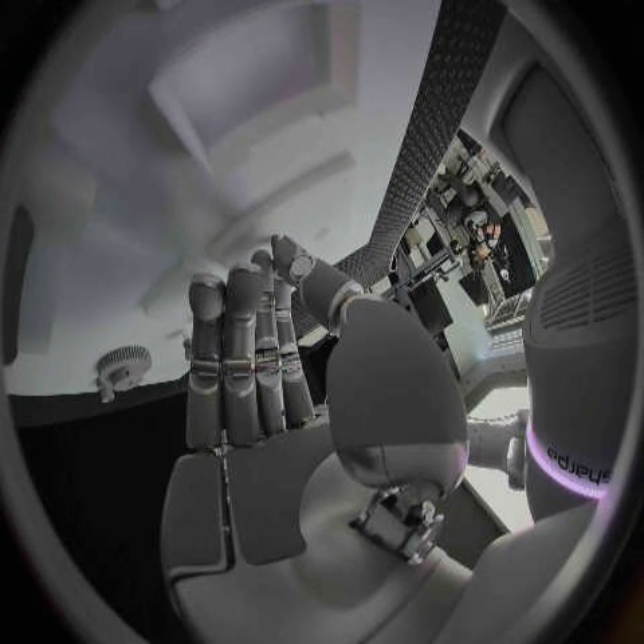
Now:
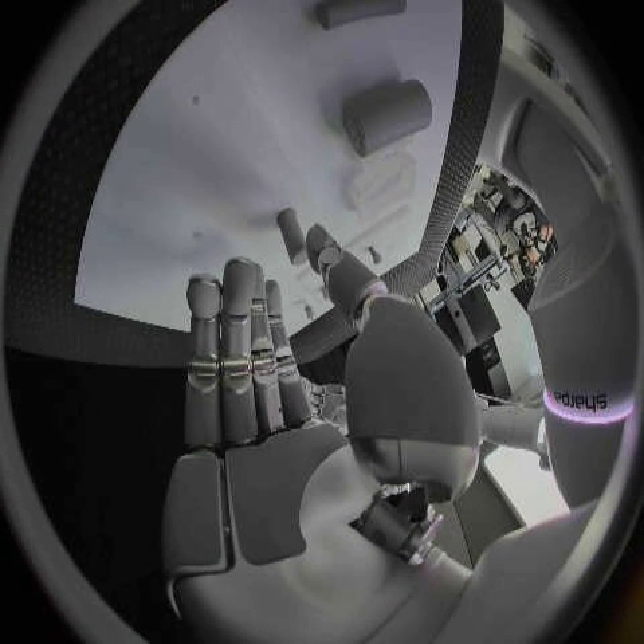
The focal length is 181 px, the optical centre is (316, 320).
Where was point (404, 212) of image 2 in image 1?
[344, 172]
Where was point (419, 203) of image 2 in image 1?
[374, 158]
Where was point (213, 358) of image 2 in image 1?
moved
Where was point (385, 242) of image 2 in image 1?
[310, 229]
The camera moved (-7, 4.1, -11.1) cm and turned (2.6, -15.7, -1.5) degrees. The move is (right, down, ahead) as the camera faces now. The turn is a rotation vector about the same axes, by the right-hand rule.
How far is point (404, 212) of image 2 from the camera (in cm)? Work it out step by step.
In image 1: (344, 172)
Lens distortion: too large to triangulate
Depth by eye ≈ 21.4 cm
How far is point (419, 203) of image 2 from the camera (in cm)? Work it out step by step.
In image 1: (374, 158)
Lens distortion: too large to triangulate
Depth by eye ≈ 20.8 cm
